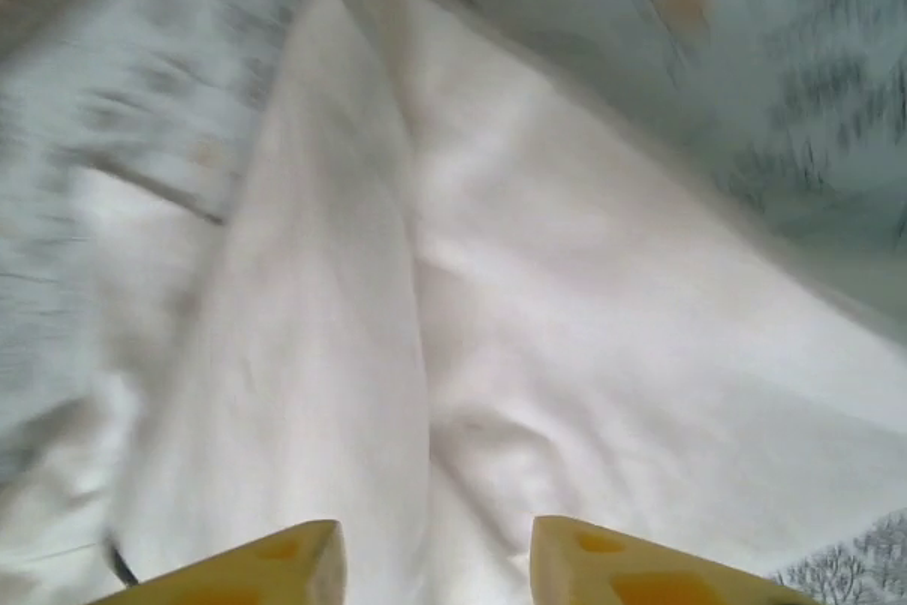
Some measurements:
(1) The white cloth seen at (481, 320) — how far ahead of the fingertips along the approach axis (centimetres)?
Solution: Approx. 11.7 cm
